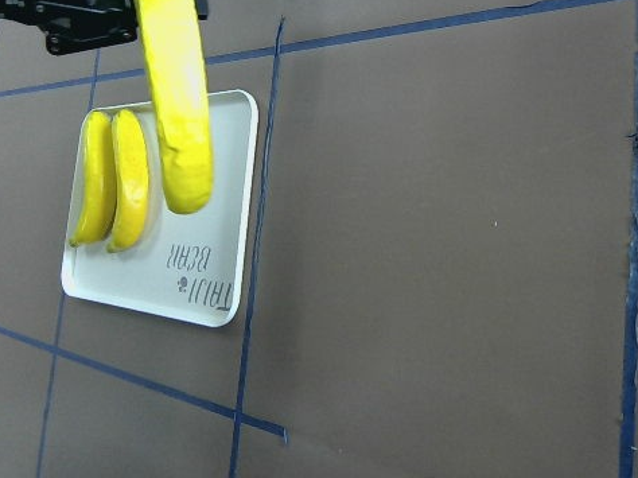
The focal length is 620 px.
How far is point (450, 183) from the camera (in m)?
0.55
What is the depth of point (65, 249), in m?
0.89
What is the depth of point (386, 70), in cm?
60.7
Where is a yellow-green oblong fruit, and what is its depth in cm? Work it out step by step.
Pixel: (98, 162)
Endpoints: (89, 243), (105, 113)
Apparent size = √((105 − 89)² + (243 − 113)²) = 131 px
Real size ≈ 17.9 cm
Distance from the camera = focal length × real size ÷ apparent size = 620 × 17.9 ÷ 131 = 84.7 cm
